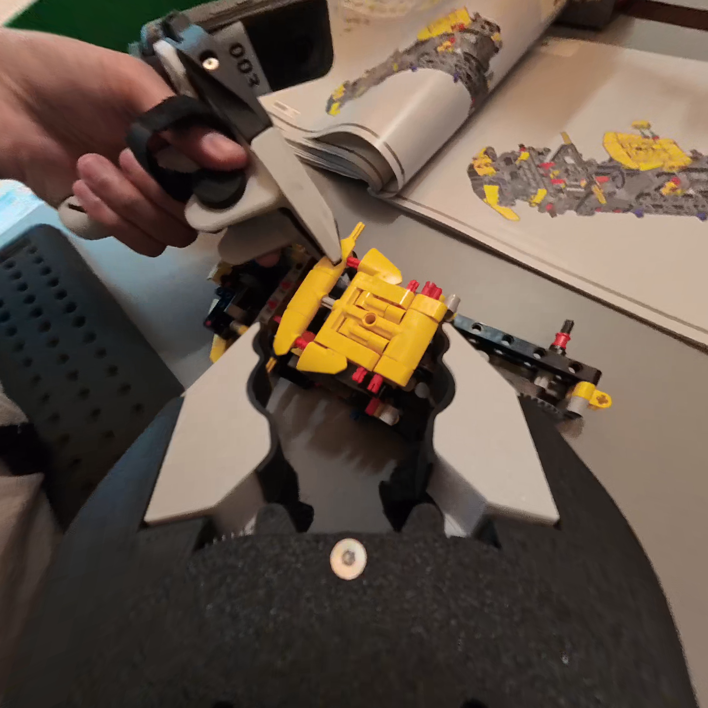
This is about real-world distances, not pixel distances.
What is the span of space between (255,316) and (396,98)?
0.176 m

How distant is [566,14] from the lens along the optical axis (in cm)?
23.9

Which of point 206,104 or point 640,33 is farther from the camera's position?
point 640,33

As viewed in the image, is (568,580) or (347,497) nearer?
(568,580)

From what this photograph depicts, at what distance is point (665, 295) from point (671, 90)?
157 millimetres

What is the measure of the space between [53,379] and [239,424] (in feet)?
0.790

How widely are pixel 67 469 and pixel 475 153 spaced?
1.170 feet

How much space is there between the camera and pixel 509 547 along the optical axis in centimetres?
5.4

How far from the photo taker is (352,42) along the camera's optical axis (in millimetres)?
303

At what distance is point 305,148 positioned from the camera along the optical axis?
0.264m

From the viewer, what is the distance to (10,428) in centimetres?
19.0

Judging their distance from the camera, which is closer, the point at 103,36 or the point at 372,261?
the point at 372,261

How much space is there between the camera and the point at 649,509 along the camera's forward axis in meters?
0.140

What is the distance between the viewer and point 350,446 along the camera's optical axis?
0.183 meters

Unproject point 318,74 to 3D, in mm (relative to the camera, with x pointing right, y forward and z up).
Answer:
(-24, 205, 192)

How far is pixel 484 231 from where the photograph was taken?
0.202 meters

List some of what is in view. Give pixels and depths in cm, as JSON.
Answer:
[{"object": "yellow curved strip", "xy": [306, 306], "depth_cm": 14.1}]

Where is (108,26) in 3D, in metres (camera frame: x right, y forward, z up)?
(-0.261, 0.315, 0.348)
